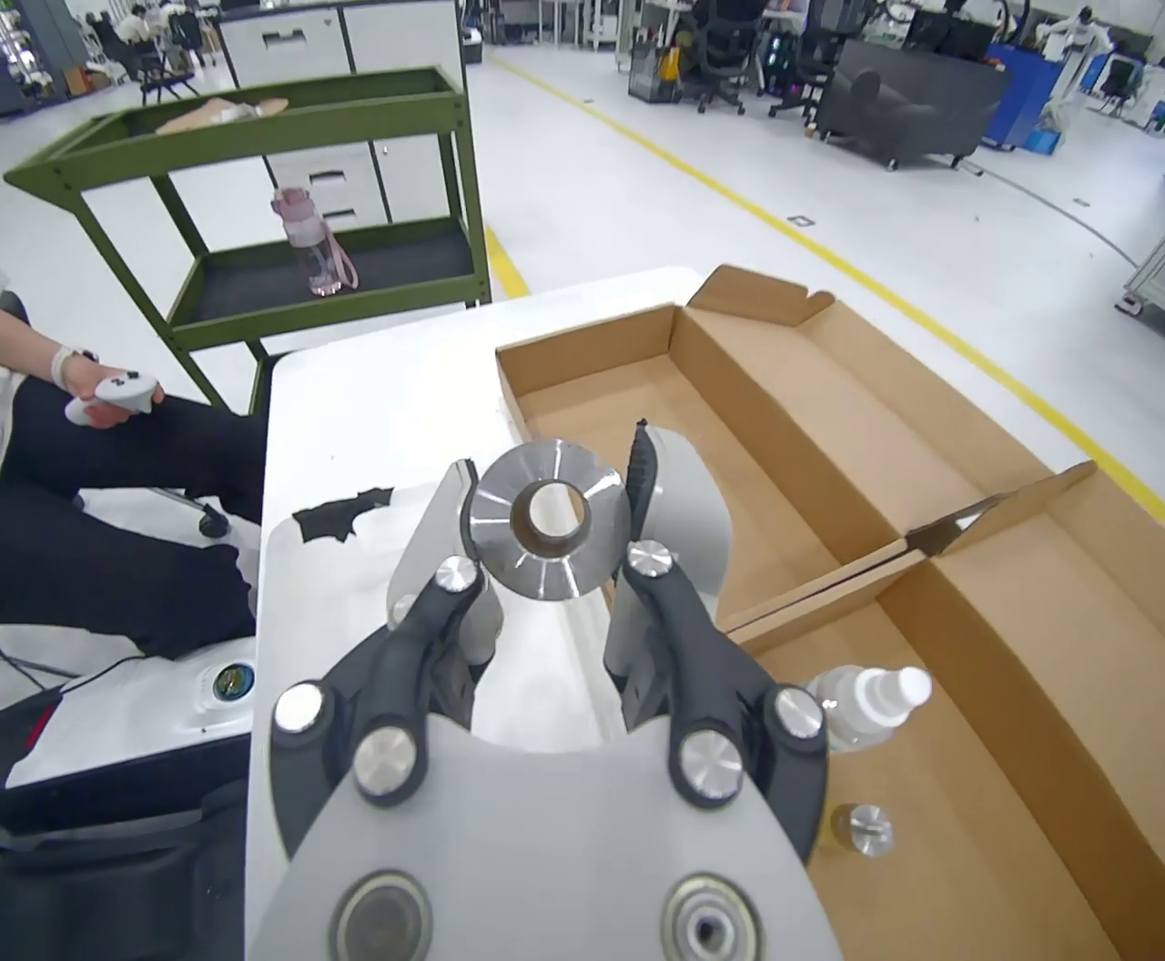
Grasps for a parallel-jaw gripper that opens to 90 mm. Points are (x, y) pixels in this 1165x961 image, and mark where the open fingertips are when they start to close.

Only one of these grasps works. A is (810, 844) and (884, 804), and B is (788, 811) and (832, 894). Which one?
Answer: A

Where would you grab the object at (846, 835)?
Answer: [[832, 787], [876, 867]]

